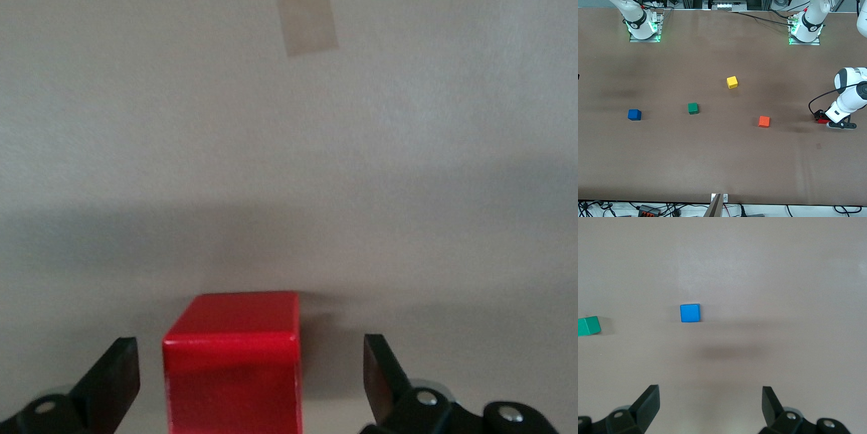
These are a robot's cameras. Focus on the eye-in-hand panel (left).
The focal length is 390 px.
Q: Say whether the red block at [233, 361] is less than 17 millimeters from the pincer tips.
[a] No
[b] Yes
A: a
